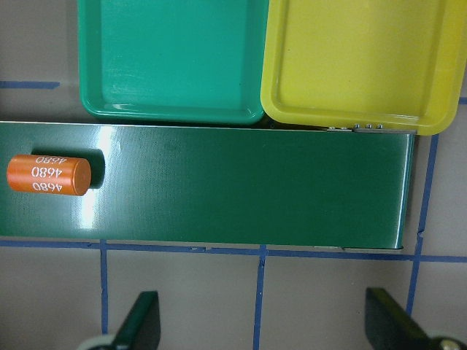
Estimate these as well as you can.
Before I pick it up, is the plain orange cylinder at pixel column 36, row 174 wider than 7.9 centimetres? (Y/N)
N
